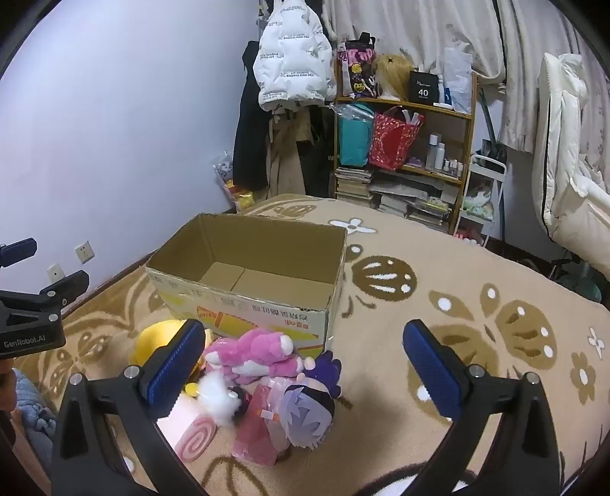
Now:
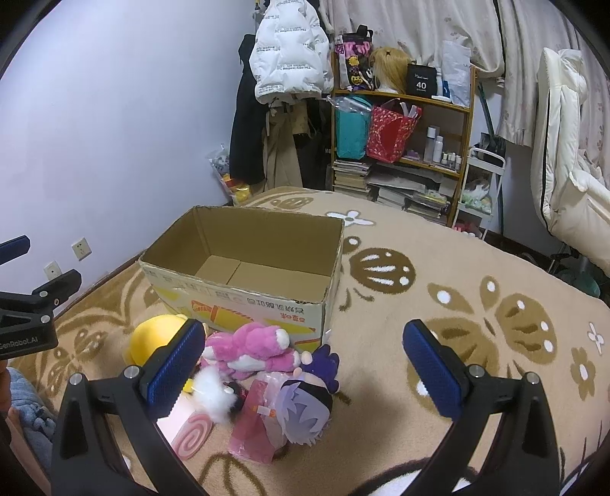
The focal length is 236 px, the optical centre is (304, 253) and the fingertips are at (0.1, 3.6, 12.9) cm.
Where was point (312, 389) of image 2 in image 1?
[315, 394]
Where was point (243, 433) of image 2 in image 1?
[247, 437]
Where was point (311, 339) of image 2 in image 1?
[314, 345]
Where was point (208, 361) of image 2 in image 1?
[213, 366]
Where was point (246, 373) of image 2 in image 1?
[250, 378]
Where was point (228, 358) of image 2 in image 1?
[233, 363]
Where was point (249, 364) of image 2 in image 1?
[253, 369]
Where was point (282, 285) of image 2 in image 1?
[286, 293]
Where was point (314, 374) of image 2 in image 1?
[317, 379]
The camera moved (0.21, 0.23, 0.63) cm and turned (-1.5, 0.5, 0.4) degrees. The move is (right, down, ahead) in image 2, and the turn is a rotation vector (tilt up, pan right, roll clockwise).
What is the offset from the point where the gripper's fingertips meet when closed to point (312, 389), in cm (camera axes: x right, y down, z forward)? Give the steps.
Same point in image 1: (315, 394)
Lens distortion: too large to triangulate
Depth ≈ 18.6 cm
Right of the camera ≈ 0.7 cm
Down from the camera ≈ 12.2 cm
From the fingertips = (right, down, depth) - fingertips = (0.7, 12.2, 18.6) - (0.1, 3.6, 12.9) = (0.6, 8.6, 5.7) cm
Would closing now pinch that exact spot? no
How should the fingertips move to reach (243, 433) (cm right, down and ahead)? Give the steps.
Same point in image 1: (247, 437)
Lens distortion: too large to triangulate
Depth ≈ 17.6 cm
Right of the camera ≈ -6.0 cm
Down from the camera ≈ 17.7 cm
From the fingertips = (right, down, depth) - fingertips = (-6.0, 17.7, 17.6) - (0.1, 3.6, 12.9) = (-6.1, 14.1, 4.7) cm
Would closing now pinch that exact spot? no
